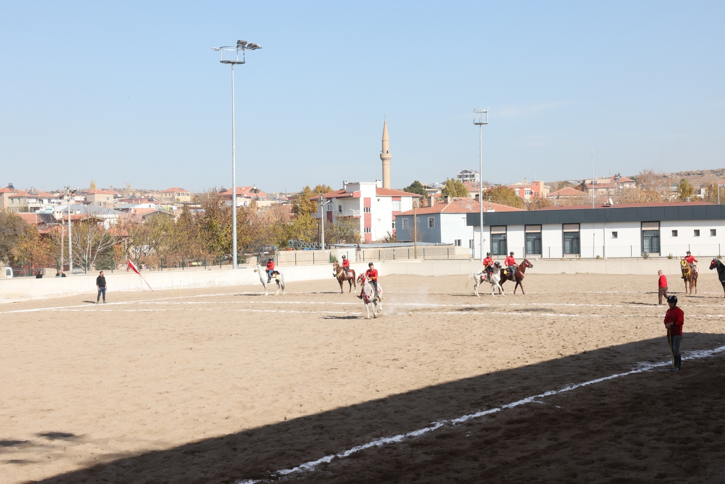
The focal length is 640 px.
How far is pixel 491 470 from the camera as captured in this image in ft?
25.4

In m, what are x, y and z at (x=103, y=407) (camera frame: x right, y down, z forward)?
(-4.69, 3.00, 11.60)

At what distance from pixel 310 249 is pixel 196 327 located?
50.1 metres

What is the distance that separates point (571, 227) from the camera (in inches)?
2216

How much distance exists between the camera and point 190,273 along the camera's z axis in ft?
129

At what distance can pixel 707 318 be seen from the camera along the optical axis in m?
19.7

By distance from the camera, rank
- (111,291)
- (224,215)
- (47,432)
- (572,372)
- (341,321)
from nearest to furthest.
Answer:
(47,432) → (572,372) → (341,321) → (111,291) → (224,215)

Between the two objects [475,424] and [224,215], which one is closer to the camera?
[475,424]

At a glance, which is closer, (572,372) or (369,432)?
(369,432)

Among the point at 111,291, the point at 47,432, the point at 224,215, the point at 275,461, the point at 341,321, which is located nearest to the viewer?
the point at 275,461

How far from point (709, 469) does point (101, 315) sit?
2339cm

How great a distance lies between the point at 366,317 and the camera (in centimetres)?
2295

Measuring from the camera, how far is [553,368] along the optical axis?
1362cm

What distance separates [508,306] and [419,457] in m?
17.4

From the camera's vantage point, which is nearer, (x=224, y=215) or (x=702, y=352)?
(x=702, y=352)

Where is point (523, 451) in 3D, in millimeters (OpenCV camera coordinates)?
(2111, 2733, 8383)

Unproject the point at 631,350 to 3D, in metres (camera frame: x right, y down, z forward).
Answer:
(6.38, 2.57, 15.21)

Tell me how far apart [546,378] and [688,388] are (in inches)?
101

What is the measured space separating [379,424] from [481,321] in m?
11.4

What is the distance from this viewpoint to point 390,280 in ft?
143

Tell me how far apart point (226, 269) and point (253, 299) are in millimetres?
11650

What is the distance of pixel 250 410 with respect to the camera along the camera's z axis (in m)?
11.2

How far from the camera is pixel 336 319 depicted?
22.5 metres
